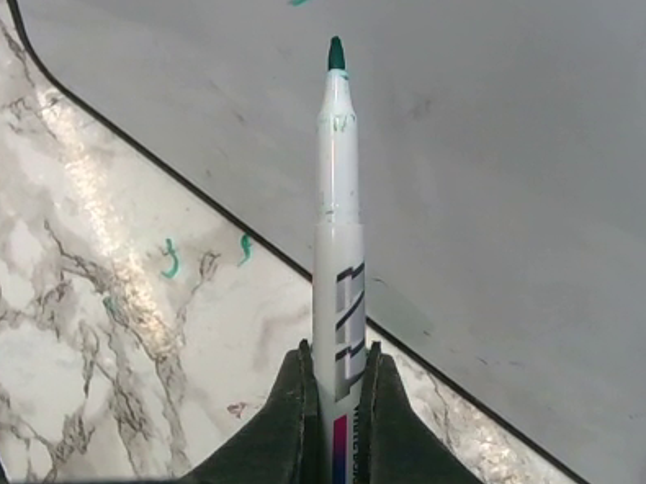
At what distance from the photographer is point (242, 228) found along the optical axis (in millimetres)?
310

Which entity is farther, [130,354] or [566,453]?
[130,354]

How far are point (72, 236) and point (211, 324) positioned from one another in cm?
7.9

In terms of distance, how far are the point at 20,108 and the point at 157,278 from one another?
0.108 metres

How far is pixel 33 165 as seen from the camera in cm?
32.1

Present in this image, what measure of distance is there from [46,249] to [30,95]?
0.251 feet

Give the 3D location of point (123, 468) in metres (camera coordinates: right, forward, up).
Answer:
(-0.091, 0.295, -0.104)

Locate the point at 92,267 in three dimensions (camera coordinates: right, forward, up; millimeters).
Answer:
(-108, 311, -12)

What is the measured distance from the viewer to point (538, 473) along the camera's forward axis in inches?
11.14

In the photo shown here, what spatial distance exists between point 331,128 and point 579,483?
0.238 meters

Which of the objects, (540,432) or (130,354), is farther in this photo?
(130,354)

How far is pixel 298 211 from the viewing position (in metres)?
0.302

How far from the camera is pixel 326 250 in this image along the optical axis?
4.76 inches

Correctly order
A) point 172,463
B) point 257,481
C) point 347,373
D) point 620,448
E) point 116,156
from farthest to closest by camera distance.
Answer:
point 116,156 → point 172,463 → point 620,448 → point 347,373 → point 257,481

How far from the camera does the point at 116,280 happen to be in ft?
1.015

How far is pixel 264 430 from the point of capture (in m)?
0.095

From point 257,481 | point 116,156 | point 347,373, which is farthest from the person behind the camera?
point 116,156

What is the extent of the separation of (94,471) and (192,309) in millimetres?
86

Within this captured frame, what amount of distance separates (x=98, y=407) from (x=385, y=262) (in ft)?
0.487

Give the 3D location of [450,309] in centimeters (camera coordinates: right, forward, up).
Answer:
(5.5, 27.4, -2.9)

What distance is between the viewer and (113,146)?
1.051 ft

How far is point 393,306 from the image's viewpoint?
288 mm

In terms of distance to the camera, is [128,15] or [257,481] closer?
[257,481]
